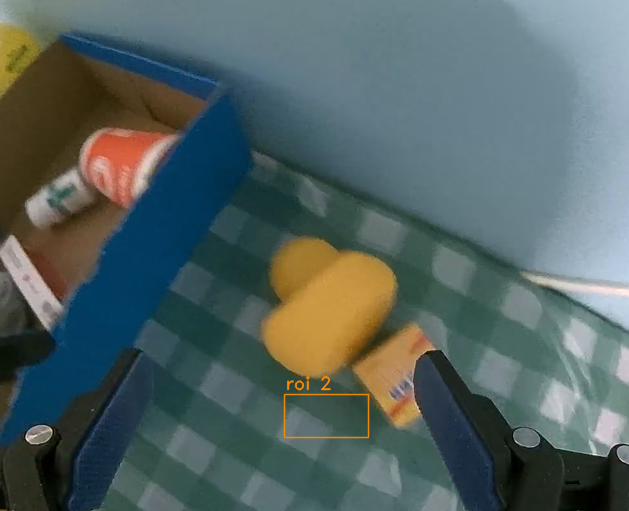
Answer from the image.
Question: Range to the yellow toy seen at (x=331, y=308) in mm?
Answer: 246mm

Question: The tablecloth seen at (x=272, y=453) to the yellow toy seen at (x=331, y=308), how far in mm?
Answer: 140mm

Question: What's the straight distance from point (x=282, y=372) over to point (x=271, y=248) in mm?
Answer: 114mm

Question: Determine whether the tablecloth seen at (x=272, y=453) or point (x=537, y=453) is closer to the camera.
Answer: point (x=537, y=453)

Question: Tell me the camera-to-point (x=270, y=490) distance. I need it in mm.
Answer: 276mm

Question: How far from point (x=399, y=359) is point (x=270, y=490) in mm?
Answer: 149mm

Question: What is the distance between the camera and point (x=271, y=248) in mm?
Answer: 363mm

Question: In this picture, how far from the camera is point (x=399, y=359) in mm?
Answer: 274mm

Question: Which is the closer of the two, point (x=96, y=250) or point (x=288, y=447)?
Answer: point (x=288, y=447)

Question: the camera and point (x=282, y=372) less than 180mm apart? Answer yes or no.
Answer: no

